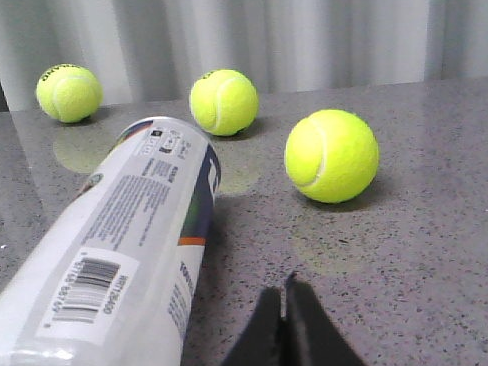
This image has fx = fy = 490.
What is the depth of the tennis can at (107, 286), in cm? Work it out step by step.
Actual span: about 6.5 cm
Endpoints: (20, 268), (190, 304)
Span in the image = sqrt((190 - 20)^2 + (304 - 268)^2) = 174 px
Distance from the camera = focal length * actual span / span in the image = 490 * 6.5 / 174 = 18.3 cm
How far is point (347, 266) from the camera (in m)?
0.28
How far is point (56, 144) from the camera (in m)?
0.53
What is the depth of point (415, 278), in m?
0.27
